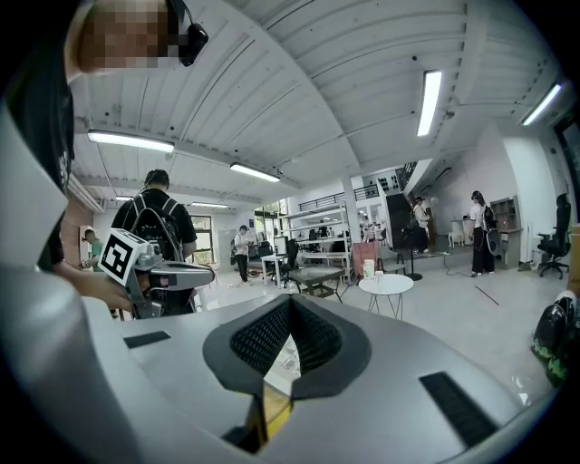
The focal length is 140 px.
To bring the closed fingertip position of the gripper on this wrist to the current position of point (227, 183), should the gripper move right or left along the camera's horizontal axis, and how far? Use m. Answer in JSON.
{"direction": "left", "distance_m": 1.874}

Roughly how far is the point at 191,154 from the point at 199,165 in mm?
745

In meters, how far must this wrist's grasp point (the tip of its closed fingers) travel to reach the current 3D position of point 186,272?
0.183

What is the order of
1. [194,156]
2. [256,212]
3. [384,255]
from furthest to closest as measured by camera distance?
1. [256,212]
2. [384,255]
3. [194,156]

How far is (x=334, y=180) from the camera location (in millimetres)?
3824

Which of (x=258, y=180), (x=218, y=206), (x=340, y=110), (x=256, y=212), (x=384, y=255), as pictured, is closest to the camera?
(x=340, y=110)

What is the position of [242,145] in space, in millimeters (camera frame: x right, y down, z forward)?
(-891, -1547, 2257)

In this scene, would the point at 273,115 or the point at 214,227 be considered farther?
the point at 214,227

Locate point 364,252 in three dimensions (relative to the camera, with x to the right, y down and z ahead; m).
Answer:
(1.773, 0.566, 3.032)

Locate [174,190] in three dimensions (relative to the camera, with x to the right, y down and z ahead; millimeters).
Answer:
(-3362, -1101, 3230)

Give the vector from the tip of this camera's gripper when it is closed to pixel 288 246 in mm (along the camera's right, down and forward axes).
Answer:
(-36, 358, 3126)

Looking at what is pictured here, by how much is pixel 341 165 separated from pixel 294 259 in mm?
2759

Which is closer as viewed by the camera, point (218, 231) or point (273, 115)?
point (273, 115)

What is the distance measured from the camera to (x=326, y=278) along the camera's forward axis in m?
1.715

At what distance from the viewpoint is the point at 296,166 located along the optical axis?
3.300m

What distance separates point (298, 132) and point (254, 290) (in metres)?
3.604

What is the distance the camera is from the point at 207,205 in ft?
14.637

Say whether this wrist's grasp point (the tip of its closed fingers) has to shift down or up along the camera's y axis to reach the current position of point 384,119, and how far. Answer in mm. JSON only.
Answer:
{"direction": "up", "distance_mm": 1879}

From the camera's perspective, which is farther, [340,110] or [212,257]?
[212,257]

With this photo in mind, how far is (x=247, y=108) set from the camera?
1478mm

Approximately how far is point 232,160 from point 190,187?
204.1cm

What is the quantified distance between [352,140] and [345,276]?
120.94 inches

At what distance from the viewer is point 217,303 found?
2603 mm

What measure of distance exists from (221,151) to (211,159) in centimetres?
29.1

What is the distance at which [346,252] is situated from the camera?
117.78 inches

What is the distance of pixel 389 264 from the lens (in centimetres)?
225.2

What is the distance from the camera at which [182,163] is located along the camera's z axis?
7.673 feet
